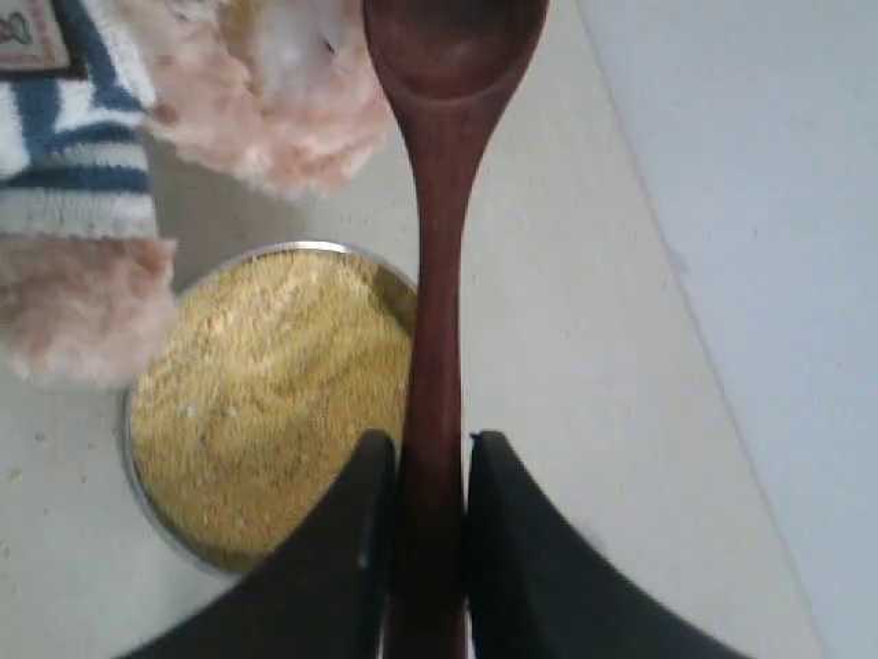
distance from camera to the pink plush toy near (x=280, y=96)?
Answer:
20 cm
